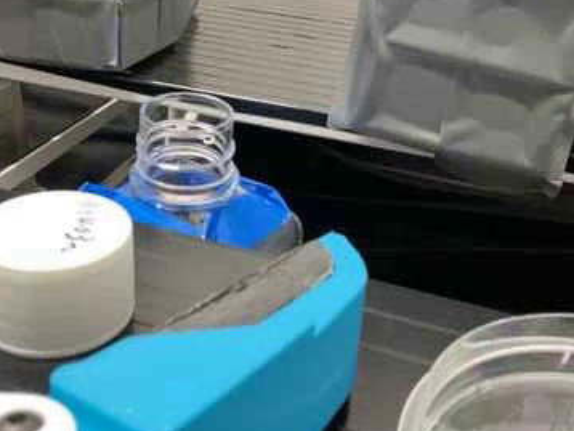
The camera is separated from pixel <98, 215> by 18.1 cm.
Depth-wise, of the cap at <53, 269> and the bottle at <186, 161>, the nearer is the cap.
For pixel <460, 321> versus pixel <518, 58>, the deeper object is pixel <518, 58>.
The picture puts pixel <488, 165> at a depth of 28.7 cm.
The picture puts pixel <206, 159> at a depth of 25.5 cm.
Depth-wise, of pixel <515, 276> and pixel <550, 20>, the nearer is pixel <550, 20>.
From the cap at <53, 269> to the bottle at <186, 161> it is 10.0 cm.
